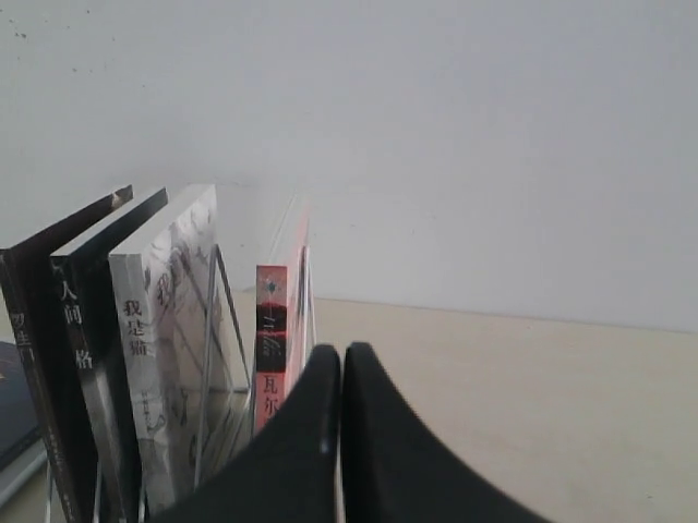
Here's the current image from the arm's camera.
Range to pixel column 625, row 22 in m? -> ~0.547 meters
From this vantage point, how far off is pixel column 70, row 445 in m? -> ~0.332 meters
Need depth of pixel column 108, row 134 from the camera. (Unit: m) -> ~0.678 meters
What depth does the camera see pixel column 500, row 300 at in m? -> ~0.678 meters
